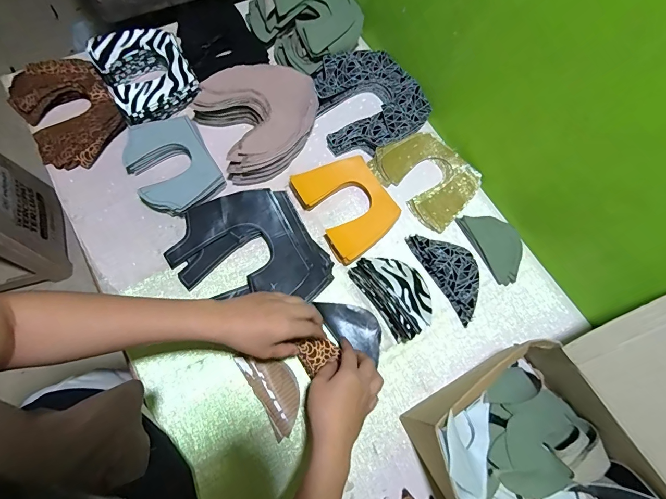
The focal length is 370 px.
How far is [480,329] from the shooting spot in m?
0.565

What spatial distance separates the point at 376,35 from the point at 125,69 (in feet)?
1.477

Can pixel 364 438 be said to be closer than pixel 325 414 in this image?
No

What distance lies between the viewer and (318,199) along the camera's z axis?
56.8 cm

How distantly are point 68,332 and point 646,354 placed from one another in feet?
1.917

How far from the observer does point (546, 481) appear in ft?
1.546

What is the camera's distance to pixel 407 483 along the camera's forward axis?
48.2cm

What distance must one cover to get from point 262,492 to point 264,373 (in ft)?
0.444

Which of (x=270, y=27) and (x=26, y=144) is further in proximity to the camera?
(x=26, y=144)

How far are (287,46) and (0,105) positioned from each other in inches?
51.91

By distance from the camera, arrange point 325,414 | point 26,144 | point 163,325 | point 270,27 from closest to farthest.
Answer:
point 163,325, point 325,414, point 270,27, point 26,144

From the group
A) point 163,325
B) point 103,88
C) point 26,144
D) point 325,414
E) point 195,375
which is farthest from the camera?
point 26,144

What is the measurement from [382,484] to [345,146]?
19.24 inches

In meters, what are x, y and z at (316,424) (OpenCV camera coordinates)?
(-0.018, 0.184, 0.395)

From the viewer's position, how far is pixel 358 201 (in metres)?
0.605

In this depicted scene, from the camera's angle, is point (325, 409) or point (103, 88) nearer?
point (325, 409)

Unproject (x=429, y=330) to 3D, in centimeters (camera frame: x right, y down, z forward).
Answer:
(13.9, 11.9, 56.0)

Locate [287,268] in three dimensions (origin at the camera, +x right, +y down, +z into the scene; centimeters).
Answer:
(-6.5, 2.7, 52.0)

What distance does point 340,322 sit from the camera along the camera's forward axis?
531 millimetres

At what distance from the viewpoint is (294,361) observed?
0.505m

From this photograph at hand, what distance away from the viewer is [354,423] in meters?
0.414

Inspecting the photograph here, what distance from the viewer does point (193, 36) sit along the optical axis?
0.613 meters

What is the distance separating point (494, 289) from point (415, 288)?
16.9cm
